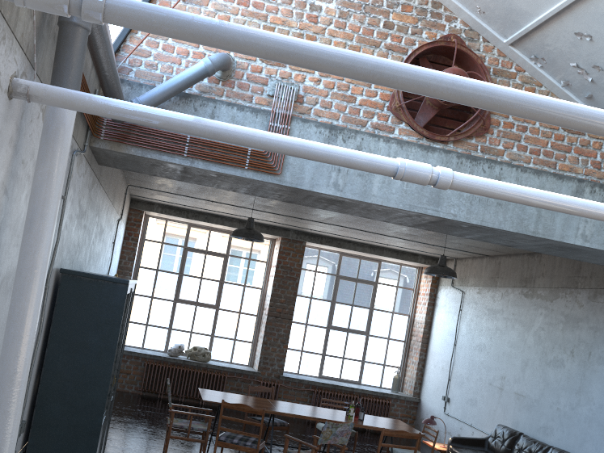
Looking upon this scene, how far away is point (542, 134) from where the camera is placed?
744 centimetres

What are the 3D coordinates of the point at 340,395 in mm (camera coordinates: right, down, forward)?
(798, 3563, 15047)

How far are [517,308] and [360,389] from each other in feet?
14.3

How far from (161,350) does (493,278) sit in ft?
23.1

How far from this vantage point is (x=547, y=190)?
7.29 m

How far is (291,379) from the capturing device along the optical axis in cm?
1492

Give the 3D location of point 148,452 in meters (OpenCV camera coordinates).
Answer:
(-2.10, 3.09, 9.60)

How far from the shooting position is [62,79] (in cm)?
354

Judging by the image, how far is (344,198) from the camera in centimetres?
691

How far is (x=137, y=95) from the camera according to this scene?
258 inches

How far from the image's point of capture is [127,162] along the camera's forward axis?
701 centimetres

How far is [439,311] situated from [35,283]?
42.0 feet

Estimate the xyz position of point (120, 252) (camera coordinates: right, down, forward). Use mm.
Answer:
(-3697, 528, 14471)

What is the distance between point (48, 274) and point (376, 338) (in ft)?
38.3

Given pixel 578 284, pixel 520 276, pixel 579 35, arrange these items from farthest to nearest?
pixel 520 276, pixel 578 284, pixel 579 35

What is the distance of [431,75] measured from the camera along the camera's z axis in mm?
2300

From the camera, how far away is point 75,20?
3569 millimetres

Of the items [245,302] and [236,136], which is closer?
[236,136]

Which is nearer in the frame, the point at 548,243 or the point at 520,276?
the point at 548,243

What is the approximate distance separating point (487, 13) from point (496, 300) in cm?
705

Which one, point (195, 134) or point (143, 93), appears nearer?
point (195, 134)

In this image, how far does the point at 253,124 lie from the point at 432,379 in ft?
32.3

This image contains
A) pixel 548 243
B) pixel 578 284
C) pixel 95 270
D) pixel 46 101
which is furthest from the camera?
pixel 578 284
